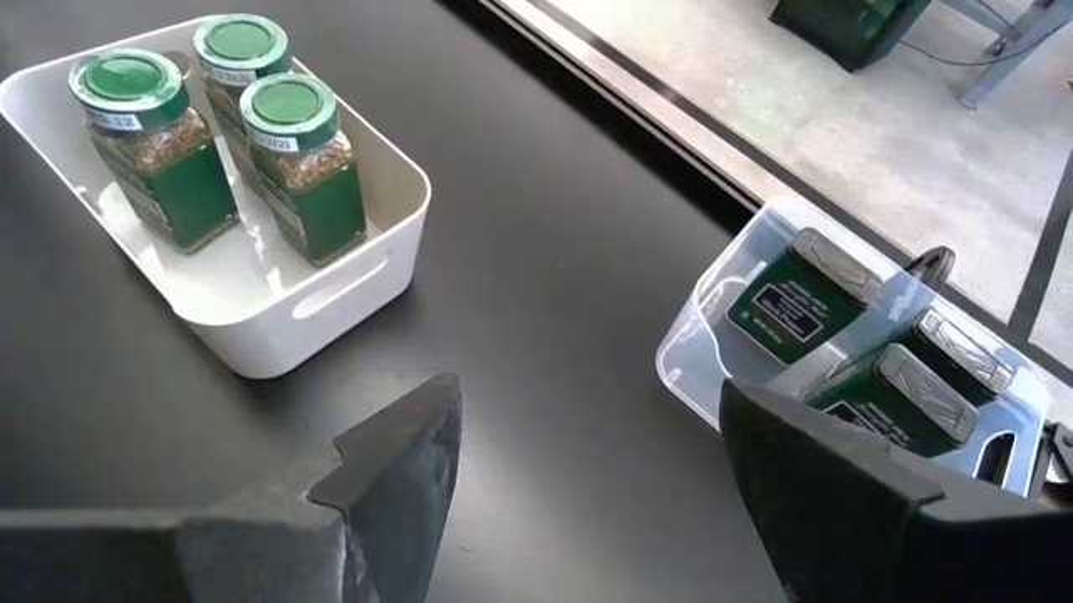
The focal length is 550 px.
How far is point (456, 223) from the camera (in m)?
0.397
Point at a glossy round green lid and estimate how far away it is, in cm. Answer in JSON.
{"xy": [124, 82], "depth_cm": 25.3}
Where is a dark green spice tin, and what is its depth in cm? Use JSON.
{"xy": [813, 290], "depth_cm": 32.8}
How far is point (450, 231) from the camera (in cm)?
39.2
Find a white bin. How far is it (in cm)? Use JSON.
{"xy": [265, 307], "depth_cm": 24.4}
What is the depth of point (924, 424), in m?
0.281
